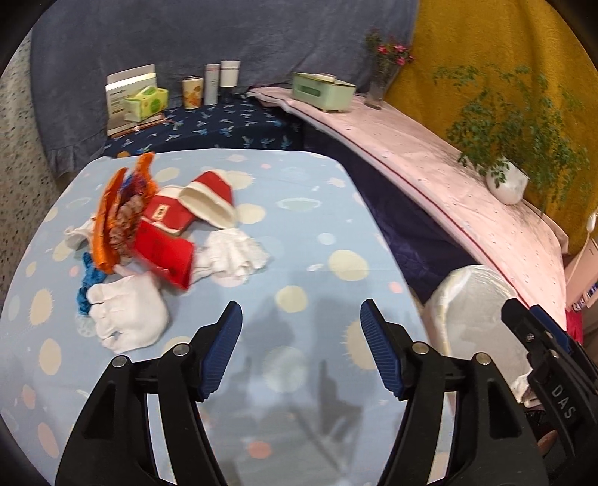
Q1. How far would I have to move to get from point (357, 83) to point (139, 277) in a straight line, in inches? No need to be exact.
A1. 53 inches

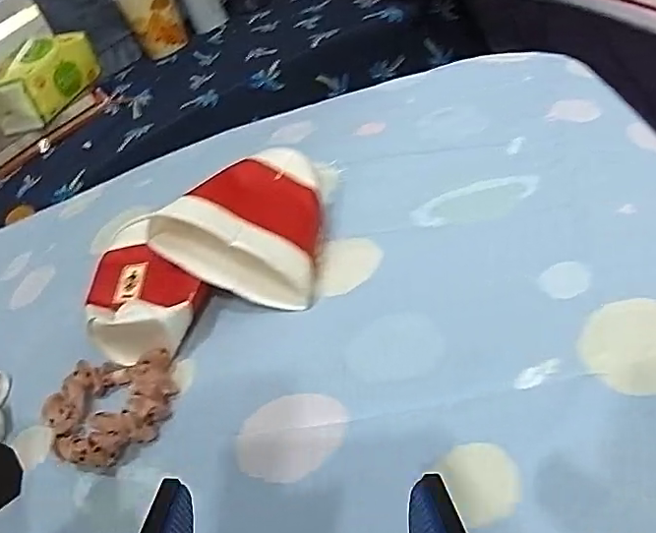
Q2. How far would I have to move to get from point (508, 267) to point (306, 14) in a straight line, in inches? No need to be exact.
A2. 28 inches

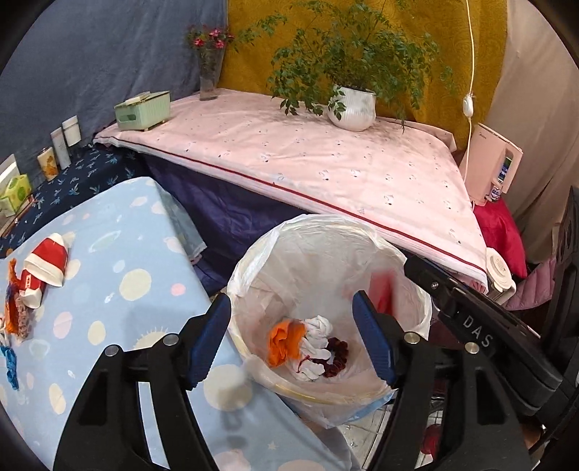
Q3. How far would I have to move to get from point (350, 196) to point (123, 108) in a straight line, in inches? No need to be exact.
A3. 31 inches

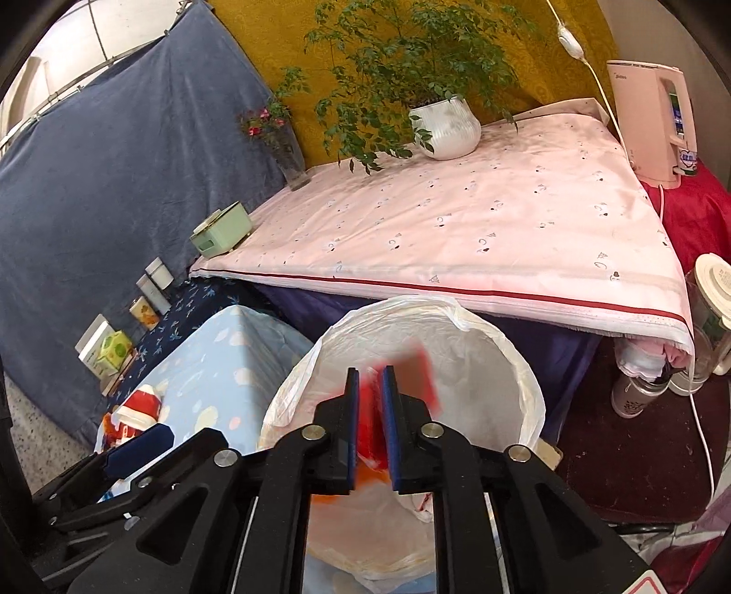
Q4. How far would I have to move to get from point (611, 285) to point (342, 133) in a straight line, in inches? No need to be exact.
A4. 22 inches

